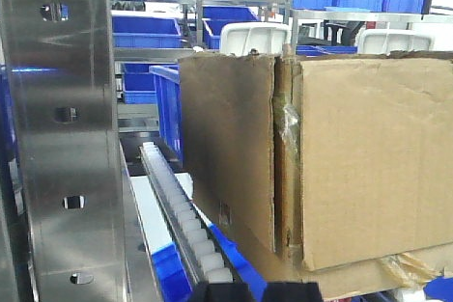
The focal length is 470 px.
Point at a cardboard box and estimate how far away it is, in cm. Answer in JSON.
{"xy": [356, 174], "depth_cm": 34.5}
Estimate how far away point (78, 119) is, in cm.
25.0
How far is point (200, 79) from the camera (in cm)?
51.7
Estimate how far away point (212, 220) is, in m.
0.528
